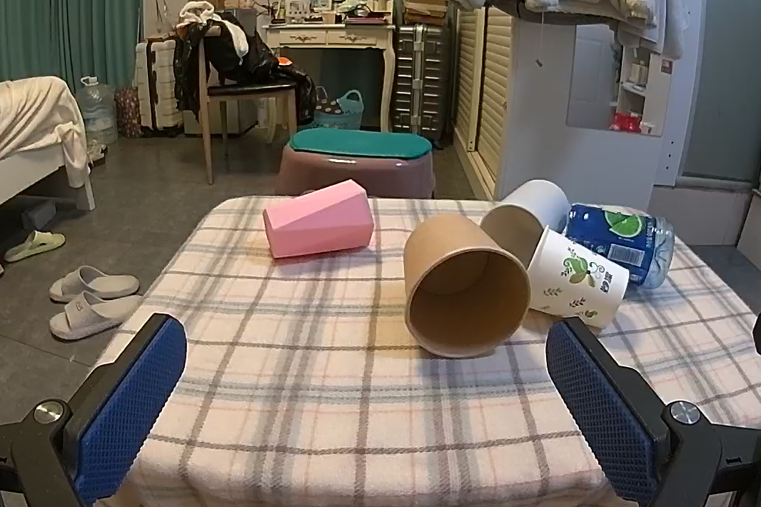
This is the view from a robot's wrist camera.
Is the pink faceted cup at (319, 220) less than 3 centimetres in width?
A) Yes B) No
=> B
Measured from the camera's view, what's the offset of the brown paper cup at (464, 285) from the pink faceted cup at (319, 220) in left/right, up/down and forward/back?
A) left: 12.7 centimetres, then down: 5.3 centimetres, then back: 5.0 centimetres B) right: 12.7 centimetres, then down: 5.3 centimetres, then back: 5.0 centimetres C) left: 12.7 centimetres, then up: 5.3 centimetres, then back: 5.0 centimetres D) right: 12.7 centimetres, then up: 5.3 centimetres, then back: 5.0 centimetres
=> B
Moving the white cup at (528, 214) toward the pink faceted cup at (319, 220): is that a move to the left or to the right in this view?
A) left B) right
=> A
On the image's horizontal axis, does the brown paper cup at (464, 285) fall left or right of the blue-labelled plastic bottle?
A) left B) right
=> A
